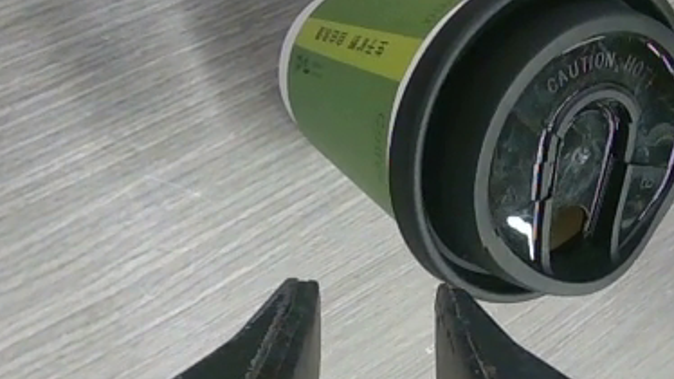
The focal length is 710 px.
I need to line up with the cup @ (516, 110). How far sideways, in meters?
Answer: 0.031 m right
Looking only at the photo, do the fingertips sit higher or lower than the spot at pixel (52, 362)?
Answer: higher
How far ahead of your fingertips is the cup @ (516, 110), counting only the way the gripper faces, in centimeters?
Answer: 3.3 cm
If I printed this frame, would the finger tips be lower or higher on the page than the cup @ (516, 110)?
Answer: lower
